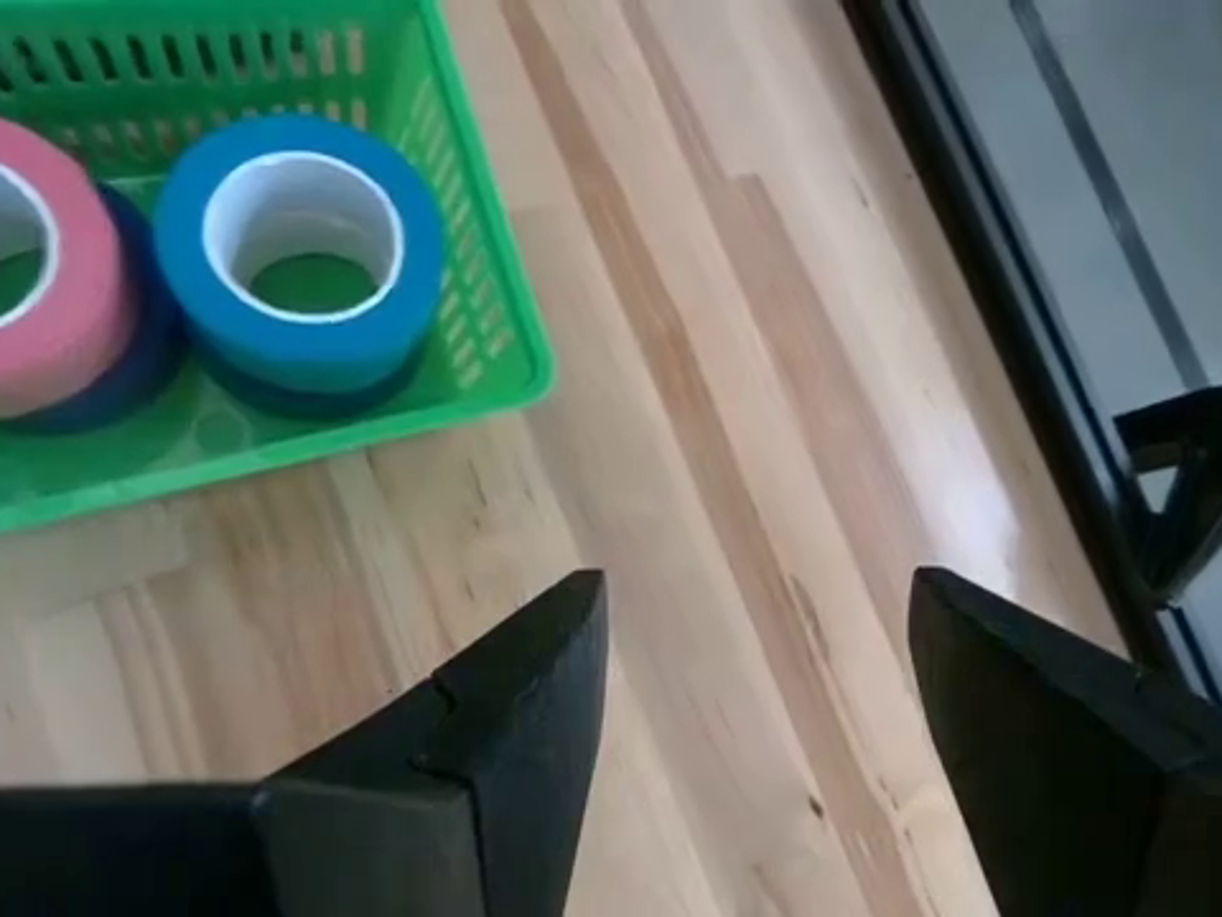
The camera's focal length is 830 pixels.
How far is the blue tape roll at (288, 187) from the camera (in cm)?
18.5
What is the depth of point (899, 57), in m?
0.319
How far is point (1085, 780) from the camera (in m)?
0.068
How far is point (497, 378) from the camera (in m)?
0.211
